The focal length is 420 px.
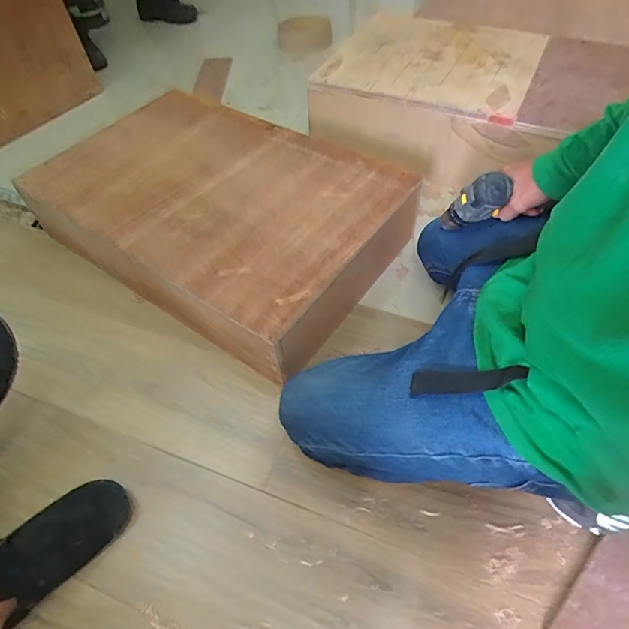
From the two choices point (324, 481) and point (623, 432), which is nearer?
point (623, 432)

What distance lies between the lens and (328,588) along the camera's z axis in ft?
1.920

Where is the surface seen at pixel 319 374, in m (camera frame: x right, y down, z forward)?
(0.007, 0.090, 0.632)

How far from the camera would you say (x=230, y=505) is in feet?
2.176

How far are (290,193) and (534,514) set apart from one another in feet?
2.289

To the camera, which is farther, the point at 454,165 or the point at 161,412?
the point at 454,165

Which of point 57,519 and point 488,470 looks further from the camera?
point 57,519

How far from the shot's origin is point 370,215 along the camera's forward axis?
795mm

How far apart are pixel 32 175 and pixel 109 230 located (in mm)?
299

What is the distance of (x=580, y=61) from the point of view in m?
1.020

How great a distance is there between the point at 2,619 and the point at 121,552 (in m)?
0.148

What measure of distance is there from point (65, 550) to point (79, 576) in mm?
55

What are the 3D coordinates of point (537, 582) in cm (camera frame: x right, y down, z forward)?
(30.4, 36.7, 57.8)

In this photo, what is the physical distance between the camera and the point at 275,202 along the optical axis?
849 mm

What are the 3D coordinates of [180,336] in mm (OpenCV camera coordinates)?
(-273, 45, 861)

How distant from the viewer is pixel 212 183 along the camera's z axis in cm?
89.4

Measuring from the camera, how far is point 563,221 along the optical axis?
1.263 ft

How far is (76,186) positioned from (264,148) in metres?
0.422

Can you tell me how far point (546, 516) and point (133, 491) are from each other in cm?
63.6

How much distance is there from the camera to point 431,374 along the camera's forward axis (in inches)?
20.16

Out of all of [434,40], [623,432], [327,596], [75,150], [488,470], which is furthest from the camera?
[434,40]

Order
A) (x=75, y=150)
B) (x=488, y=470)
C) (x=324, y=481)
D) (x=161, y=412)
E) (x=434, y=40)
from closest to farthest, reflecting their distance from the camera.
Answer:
(x=488, y=470) → (x=324, y=481) → (x=161, y=412) → (x=75, y=150) → (x=434, y=40)

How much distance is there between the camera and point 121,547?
0.633 m
